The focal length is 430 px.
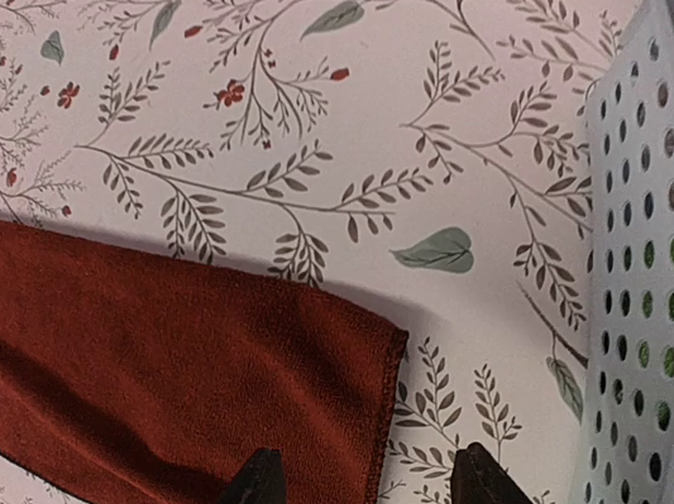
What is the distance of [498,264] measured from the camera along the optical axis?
162 millimetres

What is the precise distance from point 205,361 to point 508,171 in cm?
14.9

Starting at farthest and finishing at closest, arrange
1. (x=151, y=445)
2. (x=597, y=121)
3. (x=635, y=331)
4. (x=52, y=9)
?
(x=52, y=9)
(x=151, y=445)
(x=597, y=121)
(x=635, y=331)

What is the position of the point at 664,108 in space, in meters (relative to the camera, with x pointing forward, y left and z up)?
(0.090, -0.090, 0.040)

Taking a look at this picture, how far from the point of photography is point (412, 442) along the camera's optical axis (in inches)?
6.36

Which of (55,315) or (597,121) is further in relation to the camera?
(55,315)

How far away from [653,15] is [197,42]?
0.195 m

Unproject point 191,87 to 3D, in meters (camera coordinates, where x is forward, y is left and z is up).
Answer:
(0.190, 0.071, 0.078)

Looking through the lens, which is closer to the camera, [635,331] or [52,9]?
[635,331]

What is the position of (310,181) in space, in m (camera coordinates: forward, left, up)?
(0.176, 0.011, 0.029)

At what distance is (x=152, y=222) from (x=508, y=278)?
0.515 feet

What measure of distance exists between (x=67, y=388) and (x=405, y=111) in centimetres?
20.7

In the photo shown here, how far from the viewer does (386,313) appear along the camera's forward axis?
0.167 meters

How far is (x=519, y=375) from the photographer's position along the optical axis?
0.157 m

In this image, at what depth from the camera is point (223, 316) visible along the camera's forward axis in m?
0.173

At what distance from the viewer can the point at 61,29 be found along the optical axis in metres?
0.211

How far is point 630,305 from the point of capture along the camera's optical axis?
113 millimetres

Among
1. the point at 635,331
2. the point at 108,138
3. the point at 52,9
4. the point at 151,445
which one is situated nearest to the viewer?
the point at 635,331

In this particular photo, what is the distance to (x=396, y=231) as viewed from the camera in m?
0.170

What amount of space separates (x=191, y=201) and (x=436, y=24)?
0.137 meters

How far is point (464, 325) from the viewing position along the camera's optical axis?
0.163 m

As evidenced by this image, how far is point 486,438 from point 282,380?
0.086 meters

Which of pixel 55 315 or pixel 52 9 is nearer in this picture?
pixel 55 315
